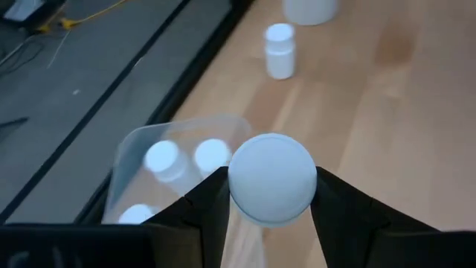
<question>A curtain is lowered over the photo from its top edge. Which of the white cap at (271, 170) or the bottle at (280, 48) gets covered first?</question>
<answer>The bottle.</answer>
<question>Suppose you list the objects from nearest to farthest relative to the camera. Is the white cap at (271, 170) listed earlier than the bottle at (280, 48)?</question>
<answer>Yes.</answer>
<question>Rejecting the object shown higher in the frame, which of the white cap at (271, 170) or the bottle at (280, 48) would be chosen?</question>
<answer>The white cap.</answer>
